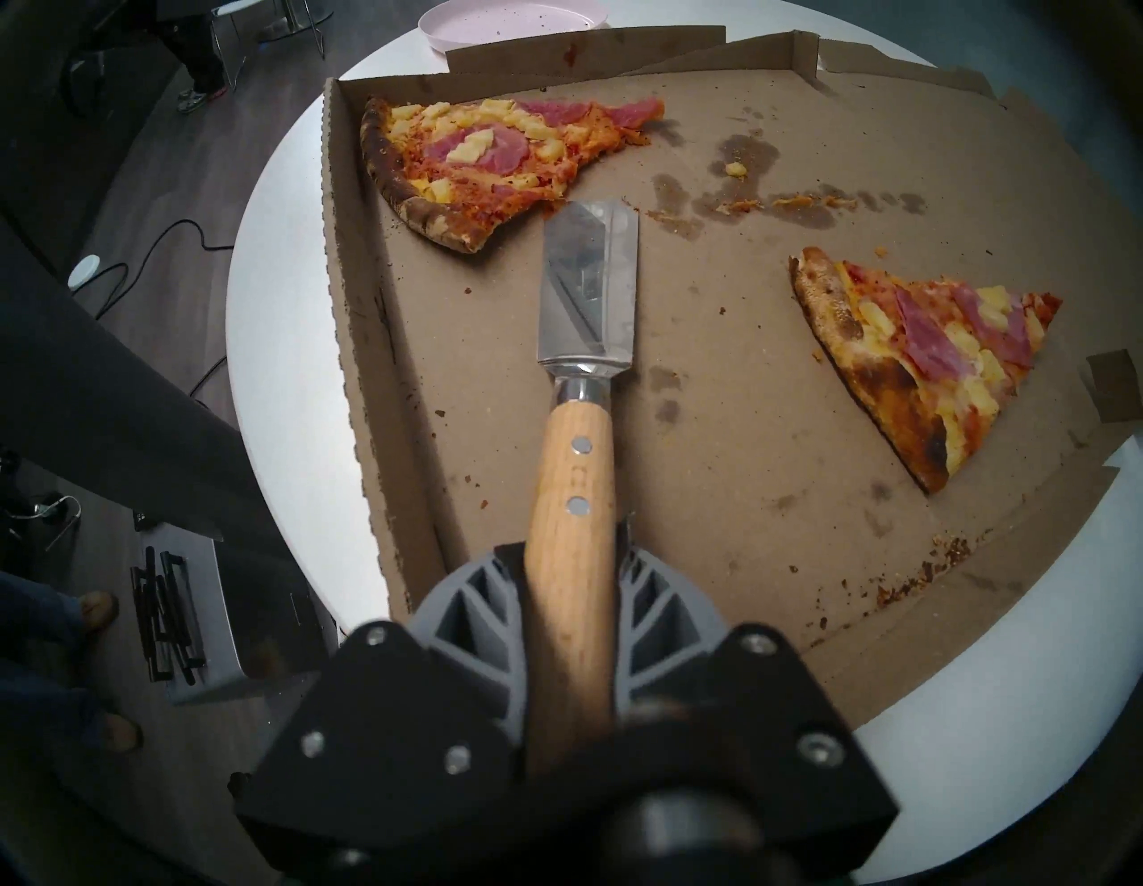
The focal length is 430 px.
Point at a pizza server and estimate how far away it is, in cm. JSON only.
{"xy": [585, 346], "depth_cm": 18.3}
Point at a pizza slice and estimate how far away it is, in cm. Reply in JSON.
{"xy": [934, 355], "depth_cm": 19.0}
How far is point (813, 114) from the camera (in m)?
0.313
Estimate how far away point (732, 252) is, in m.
0.236
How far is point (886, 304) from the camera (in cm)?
20.4
